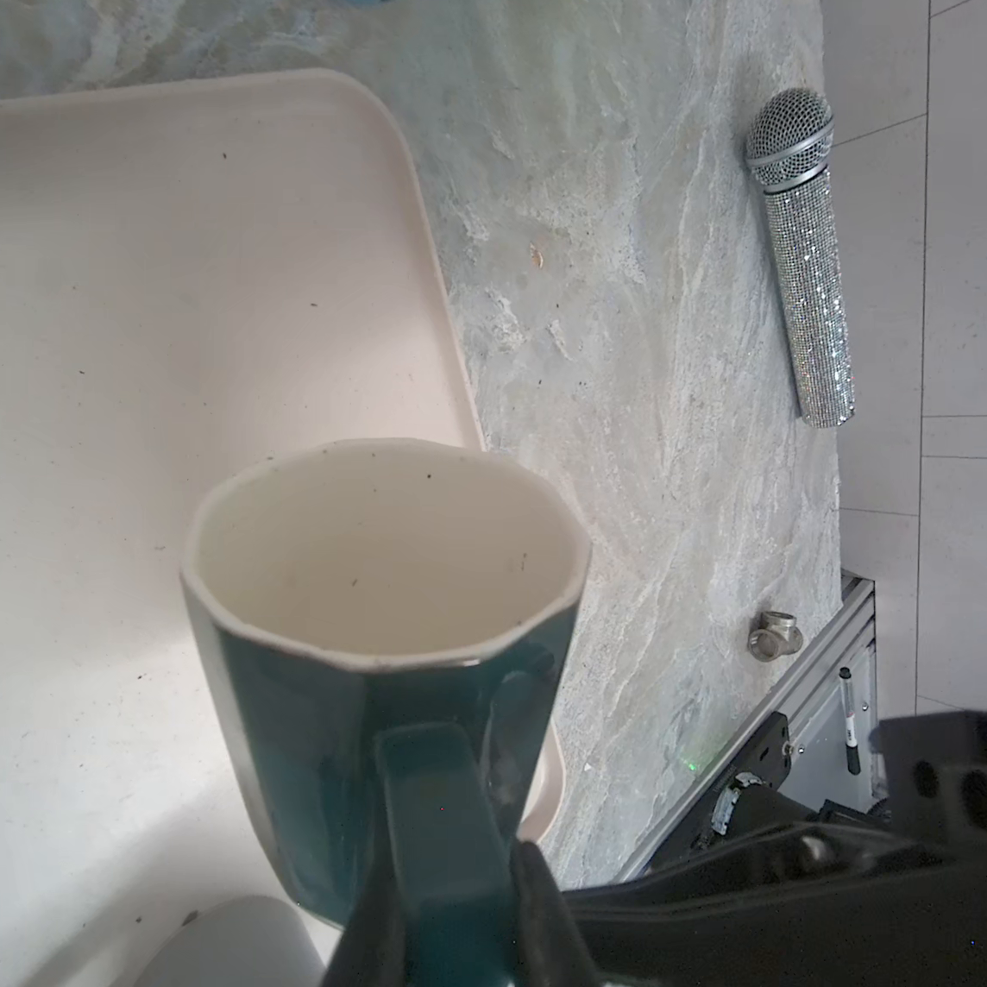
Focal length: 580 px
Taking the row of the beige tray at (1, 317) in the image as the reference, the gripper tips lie below it.
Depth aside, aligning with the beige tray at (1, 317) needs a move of 14 cm to the left and 6 cm up.
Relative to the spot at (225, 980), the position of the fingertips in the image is higher.
